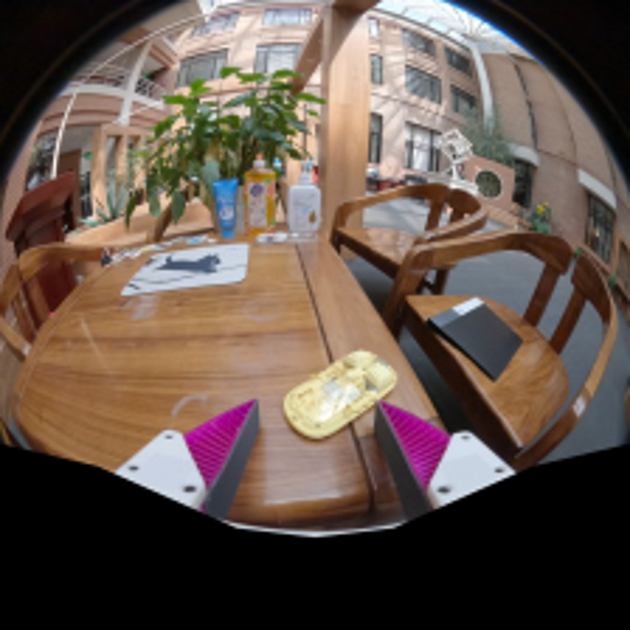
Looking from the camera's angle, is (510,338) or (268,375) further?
(510,338)

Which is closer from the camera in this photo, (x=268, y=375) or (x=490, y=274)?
(x=268, y=375)

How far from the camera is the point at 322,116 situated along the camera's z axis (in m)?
1.334

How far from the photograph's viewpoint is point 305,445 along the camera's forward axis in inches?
6.94

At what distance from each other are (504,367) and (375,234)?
0.967 metres

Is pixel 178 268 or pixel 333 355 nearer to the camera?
pixel 333 355

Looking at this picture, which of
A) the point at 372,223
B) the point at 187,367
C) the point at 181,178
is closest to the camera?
the point at 187,367

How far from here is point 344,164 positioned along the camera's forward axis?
146.9 centimetres

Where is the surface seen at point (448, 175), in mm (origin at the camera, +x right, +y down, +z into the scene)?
(3420, -3556, 4869)

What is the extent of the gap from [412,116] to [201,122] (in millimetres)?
7790

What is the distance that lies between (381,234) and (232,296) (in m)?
1.082

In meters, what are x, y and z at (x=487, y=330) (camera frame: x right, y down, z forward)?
(0.484, 0.045, 0.565)

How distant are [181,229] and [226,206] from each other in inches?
50.82

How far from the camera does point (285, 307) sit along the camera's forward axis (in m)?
0.341

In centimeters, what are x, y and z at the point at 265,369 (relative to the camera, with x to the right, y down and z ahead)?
(-5.1, 5.7, 24.4)

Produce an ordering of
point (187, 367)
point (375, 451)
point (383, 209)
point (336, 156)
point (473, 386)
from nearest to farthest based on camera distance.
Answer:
point (375, 451) → point (187, 367) → point (473, 386) → point (336, 156) → point (383, 209)

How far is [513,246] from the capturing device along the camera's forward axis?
67.1 cm

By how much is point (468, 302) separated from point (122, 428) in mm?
859

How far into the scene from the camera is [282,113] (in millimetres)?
771

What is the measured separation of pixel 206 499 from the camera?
0.061m

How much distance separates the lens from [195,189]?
2.894 ft

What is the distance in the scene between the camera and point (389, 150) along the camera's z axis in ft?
19.219

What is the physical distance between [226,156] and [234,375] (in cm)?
107.6
